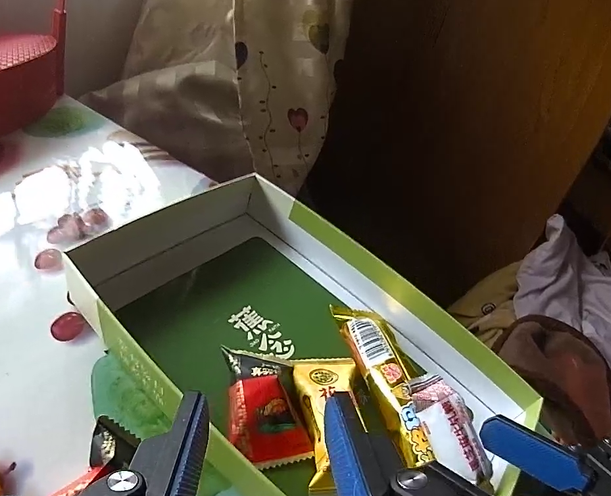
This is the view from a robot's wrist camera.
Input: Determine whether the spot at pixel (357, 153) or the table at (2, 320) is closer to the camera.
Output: The table at (2, 320)
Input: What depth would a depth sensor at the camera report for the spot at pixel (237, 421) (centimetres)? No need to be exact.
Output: 17cm
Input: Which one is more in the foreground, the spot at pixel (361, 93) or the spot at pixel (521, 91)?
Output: The spot at pixel (521, 91)
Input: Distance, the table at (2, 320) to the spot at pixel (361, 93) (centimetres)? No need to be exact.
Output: 83cm
